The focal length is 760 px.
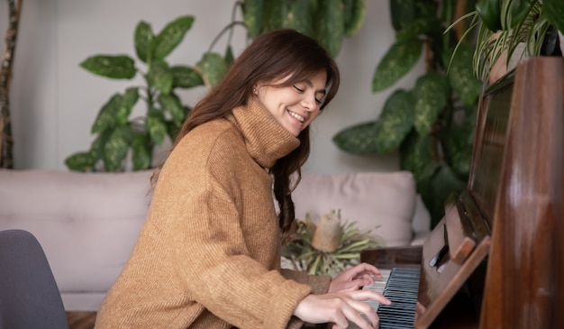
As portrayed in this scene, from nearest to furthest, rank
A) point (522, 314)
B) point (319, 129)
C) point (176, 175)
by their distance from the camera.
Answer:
point (522, 314)
point (176, 175)
point (319, 129)

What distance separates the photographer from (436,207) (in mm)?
3594

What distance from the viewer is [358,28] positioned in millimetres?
3768

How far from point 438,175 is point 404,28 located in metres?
0.79

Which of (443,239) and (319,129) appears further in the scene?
(319,129)

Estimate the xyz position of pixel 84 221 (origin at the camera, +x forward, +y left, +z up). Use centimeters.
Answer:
(322, 83, -24)

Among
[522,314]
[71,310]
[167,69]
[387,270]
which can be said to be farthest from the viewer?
[167,69]

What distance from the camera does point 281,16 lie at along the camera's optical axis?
12.6ft

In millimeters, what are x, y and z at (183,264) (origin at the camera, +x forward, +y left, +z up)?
(1341, 173, -175)

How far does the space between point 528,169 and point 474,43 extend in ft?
10.3

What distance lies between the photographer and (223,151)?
5.06 ft

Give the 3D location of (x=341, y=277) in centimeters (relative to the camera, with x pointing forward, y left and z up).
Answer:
(182, -14, -27)

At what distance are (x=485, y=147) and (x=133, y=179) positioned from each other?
81.6 inches

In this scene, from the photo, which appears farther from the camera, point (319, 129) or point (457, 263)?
point (319, 129)

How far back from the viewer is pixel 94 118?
14.7ft

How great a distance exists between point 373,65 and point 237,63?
9.01 feet

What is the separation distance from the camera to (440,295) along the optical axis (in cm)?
104

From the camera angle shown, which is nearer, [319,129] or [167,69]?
[167,69]

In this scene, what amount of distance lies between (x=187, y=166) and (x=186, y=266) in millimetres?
226

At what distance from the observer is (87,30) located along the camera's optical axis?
4.41m

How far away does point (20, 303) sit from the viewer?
4.86 feet

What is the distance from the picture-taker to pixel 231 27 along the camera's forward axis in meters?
4.13

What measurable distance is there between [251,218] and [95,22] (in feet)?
10.3
